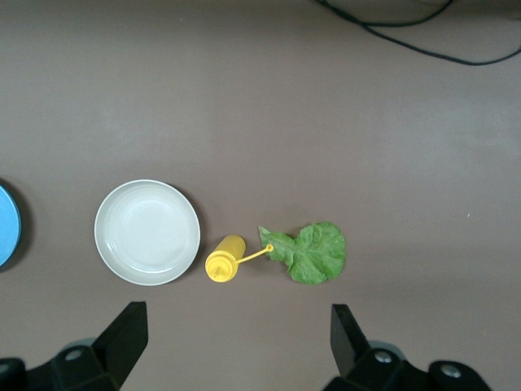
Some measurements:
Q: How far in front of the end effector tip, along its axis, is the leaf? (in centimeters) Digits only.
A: 40.7
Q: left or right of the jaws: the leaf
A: right
